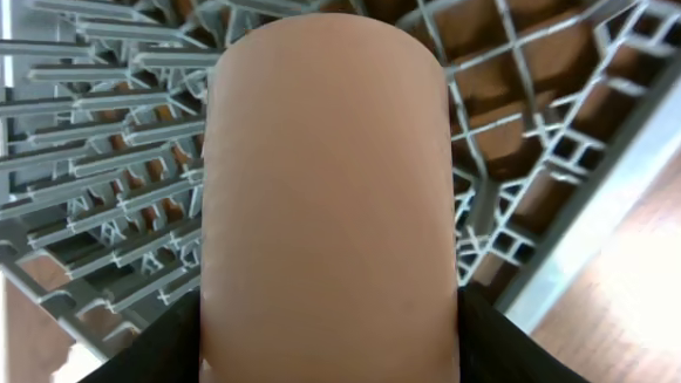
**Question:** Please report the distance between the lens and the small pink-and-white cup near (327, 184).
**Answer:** Its depth is about 7.5 centimeters.

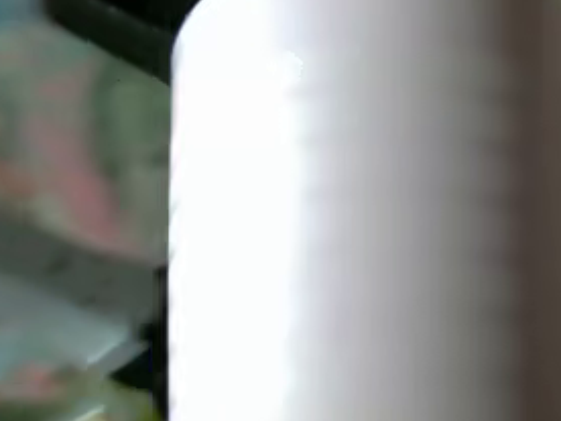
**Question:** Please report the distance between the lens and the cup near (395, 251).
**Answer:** Its depth is about 7.2 centimeters.

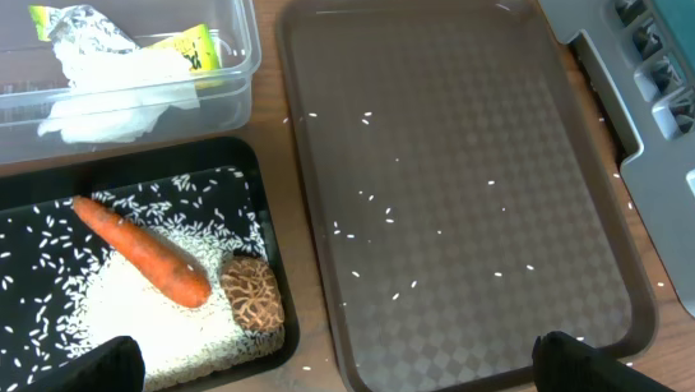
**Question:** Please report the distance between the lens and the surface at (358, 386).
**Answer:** Its depth is about 32.4 centimeters.

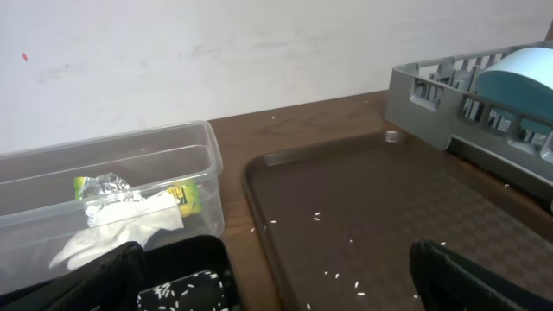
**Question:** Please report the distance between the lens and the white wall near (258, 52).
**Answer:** Its depth is about 57.3 centimeters.

